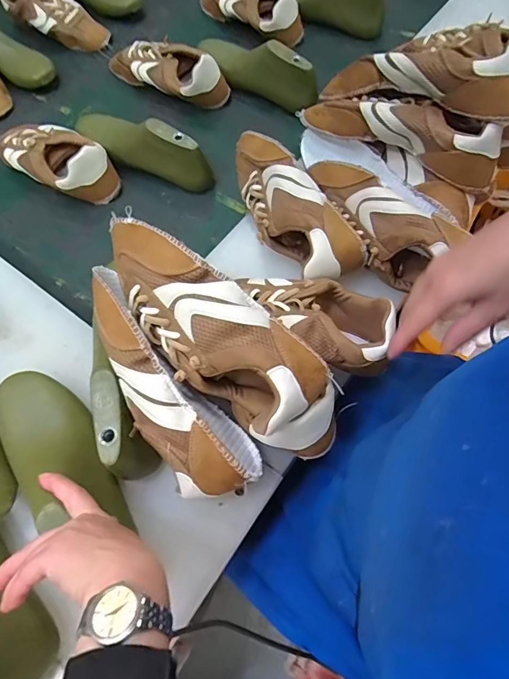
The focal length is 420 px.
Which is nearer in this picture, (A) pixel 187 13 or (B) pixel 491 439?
(B) pixel 491 439

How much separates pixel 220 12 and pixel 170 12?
0.153m

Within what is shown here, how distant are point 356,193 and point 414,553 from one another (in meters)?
0.376

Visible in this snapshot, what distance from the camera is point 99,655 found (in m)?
0.253

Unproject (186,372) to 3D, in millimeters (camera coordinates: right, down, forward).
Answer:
(-59, 28, 374)

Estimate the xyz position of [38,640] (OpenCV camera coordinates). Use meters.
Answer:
(-0.189, 0.262, 0.396)

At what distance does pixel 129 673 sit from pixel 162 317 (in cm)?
23.7

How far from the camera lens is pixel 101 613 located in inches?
10.55

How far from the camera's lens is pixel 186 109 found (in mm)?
752

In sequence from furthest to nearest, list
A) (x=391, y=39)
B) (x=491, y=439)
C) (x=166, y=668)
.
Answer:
1. (x=391, y=39)
2. (x=166, y=668)
3. (x=491, y=439)

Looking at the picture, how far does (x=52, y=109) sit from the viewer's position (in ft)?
2.528

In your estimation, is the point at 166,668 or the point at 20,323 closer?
the point at 166,668

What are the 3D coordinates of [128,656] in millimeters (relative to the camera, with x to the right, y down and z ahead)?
(-71, 179, 254)

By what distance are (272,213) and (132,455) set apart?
0.309 m

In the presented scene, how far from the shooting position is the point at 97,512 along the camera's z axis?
35.9 cm

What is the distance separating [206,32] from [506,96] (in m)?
0.682

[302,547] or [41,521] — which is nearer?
[41,521]

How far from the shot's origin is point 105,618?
0.266 m

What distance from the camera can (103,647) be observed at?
0.838 ft

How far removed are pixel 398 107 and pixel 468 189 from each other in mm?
125

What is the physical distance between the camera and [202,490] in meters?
0.384

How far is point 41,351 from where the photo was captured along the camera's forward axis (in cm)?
52.6

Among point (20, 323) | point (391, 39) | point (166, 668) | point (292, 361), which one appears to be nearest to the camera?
point (166, 668)
